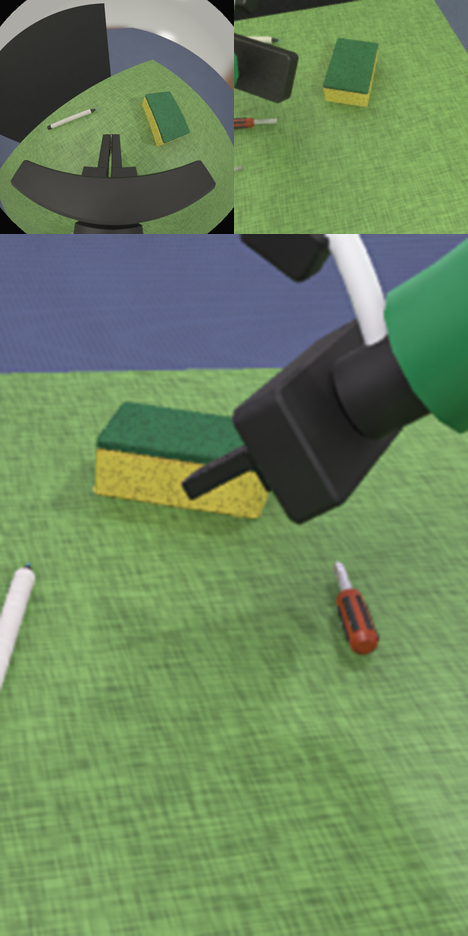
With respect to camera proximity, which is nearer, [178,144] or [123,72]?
[178,144]

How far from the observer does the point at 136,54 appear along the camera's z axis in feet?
5.33

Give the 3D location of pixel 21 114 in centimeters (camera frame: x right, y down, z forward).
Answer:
(-60.8, -1.5, 35.7)

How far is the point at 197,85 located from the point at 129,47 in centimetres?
179.0

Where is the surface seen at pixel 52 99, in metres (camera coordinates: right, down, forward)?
(-0.417, -0.115, 0.484)

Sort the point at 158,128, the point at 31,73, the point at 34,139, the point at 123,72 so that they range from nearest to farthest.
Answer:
the point at 158,128 → the point at 34,139 → the point at 123,72 → the point at 31,73

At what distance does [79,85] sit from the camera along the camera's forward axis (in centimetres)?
56.2

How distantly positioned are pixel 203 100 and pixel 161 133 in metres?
0.23

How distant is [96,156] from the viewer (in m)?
0.15

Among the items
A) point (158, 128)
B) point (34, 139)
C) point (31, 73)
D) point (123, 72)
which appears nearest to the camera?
point (158, 128)

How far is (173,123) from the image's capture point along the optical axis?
0.14 m

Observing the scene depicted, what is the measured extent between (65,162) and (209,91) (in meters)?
2.40

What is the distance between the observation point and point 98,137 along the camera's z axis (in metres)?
0.17

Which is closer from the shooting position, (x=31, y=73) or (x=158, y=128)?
(x=158, y=128)

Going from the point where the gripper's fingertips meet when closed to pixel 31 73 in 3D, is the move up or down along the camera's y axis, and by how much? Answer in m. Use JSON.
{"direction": "up", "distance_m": 0.240}

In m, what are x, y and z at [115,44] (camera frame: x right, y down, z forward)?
(-0.052, -2.007, 1.973)

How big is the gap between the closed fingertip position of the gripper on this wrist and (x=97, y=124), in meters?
0.07

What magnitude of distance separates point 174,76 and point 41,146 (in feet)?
1.43

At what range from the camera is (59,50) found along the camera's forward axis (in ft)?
1.00

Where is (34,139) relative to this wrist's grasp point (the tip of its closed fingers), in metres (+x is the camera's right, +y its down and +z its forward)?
(-0.204, 0.032, 0.048)

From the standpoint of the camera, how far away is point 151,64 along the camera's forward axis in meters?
0.27

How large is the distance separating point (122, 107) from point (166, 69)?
229 mm

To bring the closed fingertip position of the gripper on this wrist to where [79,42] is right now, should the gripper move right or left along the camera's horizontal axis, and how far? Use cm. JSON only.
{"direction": "left", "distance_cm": 18.8}

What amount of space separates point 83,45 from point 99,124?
46.3 cm

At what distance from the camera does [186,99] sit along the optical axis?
0.20 m

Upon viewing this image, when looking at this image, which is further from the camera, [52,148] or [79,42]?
[79,42]

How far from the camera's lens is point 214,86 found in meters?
1.30
